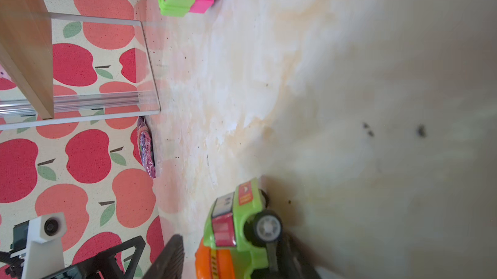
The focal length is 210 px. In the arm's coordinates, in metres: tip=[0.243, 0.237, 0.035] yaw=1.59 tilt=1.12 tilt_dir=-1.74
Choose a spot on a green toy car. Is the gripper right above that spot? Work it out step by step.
Green toy car: pixel (242, 227)
Spot straight below the gripper: (227, 244)
Error right in the picture ≈ 0.014 m
Error up in the picture ≈ 0.020 m
Picture right, in the arm's axes = (cos(yaw), sin(yaw)) = (cos(1.59), sin(1.59)) = (-0.019, 1.000)
Picture up, in the arm's axes = (-sin(yaw), cos(yaw)) = (-1.000, -0.019)
Move = error right × picture right + error up × picture up = 0.014 × (-0.019, 1.000) + 0.020 × (-1.000, -0.019) = (-0.020, 0.014) m
Goal = tip + move = (0.243, 0.237) + (-0.020, 0.014) = (0.223, 0.251) m
Length of the move = √((-0.020)² + 0.014²) = 0.024 m
Lined up (within 0.02 m)? 0.024 ≥ 0.02, so no
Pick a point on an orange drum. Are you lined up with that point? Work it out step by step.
Orange drum: pixel (215, 276)
Spot straight below the gripper: (227, 244)
Error right in the picture ≈ 0.013 m (as if seen from straight overhead; perspective puts the point's pixel left of the landing spot)
Error up in the picture ≈ 0.002 m
Picture right, in the arm's axes = (cos(yaw), sin(yaw)) = (cos(1.59), sin(1.59)) = (-0.019, 1.000)
Picture up, in the arm's axes = (-sin(yaw), cos(yaw)) = (-1.000, -0.019)
Move = error right × picture right + error up × picture up = 0.013 × (-0.019, 1.000) + 0.002 × (-1.000, -0.019) = (-0.002, 0.013) m
Goal = tip + move = (0.243, 0.237) + (-0.002, 0.013) = (0.241, 0.250) m
Length of the move = √((-0.002)² + 0.013²) = 0.013 m
Lined up (within 0.02 m)? 0.013 < 0.02, so yes
